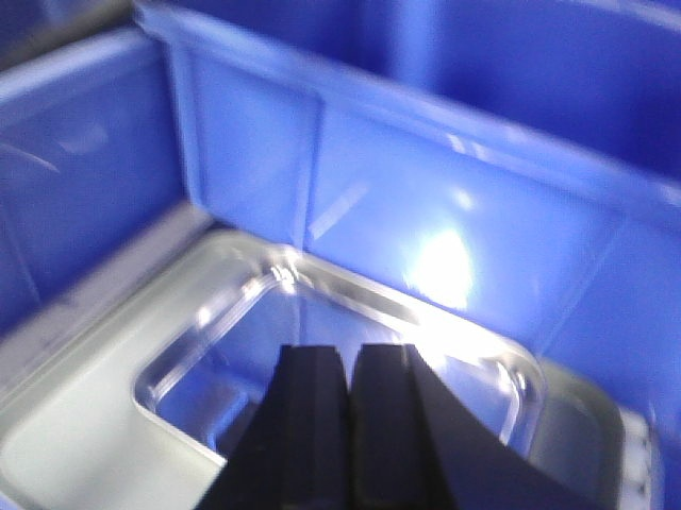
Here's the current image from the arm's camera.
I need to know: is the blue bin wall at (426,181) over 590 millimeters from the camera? No.
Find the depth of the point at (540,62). Roughly 55.8 centimeters.
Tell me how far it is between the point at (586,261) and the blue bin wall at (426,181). Roughly 10.5 centimeters.
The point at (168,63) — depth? Roughly 39.3 centimeters.
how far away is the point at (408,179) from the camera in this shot Roughly 33.4 centimeters.
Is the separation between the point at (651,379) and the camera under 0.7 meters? Yes.
